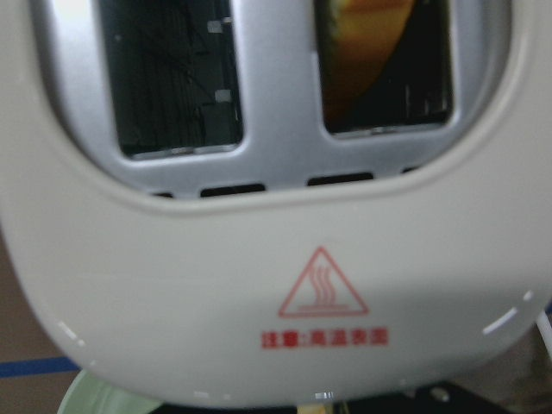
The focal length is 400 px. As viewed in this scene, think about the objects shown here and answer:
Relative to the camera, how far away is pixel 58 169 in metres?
0.079

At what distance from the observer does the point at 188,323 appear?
0.270ft

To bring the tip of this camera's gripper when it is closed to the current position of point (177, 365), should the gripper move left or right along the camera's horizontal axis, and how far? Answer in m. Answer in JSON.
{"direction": "left", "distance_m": 0.033}

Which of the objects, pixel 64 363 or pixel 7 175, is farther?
pixel 64 363

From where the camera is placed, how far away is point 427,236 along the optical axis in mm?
80

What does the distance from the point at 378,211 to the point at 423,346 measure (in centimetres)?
3.0

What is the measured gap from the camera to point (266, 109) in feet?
0.265

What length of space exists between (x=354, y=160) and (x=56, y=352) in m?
0.250

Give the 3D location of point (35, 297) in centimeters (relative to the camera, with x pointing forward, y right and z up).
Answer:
(8.3, -5.0, -1.9)

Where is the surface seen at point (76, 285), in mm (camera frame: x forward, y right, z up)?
(82, -41, -16)

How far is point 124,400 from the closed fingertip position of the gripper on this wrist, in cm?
14.7

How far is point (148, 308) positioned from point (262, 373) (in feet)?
0.089

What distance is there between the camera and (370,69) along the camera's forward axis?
88mm

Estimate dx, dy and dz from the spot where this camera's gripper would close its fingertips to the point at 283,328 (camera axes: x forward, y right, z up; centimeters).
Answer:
(-7.8, -1.1, 3.3)

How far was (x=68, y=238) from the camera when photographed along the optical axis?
8.0 centimetres

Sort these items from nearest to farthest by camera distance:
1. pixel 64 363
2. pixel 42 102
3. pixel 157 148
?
pixel 42 102
pixel 157 148
pixel 64 363

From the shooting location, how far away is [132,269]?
81 mm

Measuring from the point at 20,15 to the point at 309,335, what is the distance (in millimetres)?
84

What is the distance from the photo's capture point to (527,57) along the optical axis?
0.075m

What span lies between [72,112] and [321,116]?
1.94 inches

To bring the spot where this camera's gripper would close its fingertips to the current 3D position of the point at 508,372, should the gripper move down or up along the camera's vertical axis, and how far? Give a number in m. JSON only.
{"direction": "down", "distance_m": 0.045}

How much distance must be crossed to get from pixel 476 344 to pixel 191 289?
6.1 centimetres

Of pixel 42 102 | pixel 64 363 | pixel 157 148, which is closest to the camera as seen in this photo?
pixel 42 102

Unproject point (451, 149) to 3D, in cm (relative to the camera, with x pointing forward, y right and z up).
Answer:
(7.9, 3.4, 1.1)

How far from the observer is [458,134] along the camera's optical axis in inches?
3.16
